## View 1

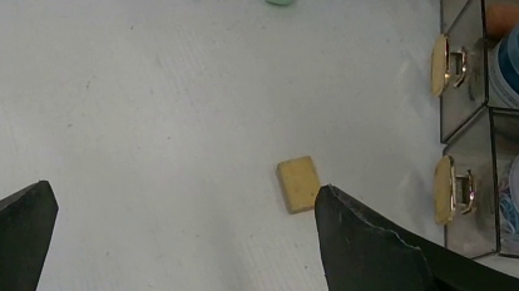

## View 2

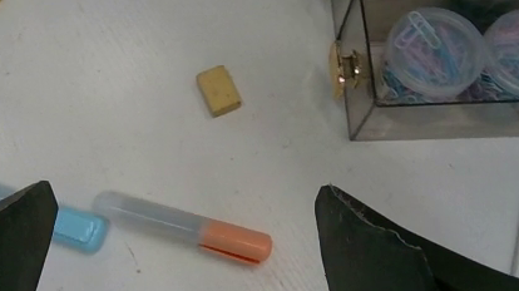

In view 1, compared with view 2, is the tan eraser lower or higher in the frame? lower
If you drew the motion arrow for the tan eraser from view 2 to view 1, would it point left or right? right
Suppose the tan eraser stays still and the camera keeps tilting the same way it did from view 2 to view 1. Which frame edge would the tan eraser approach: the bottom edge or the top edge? the bottom edge
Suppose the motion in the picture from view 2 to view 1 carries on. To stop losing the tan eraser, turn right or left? right
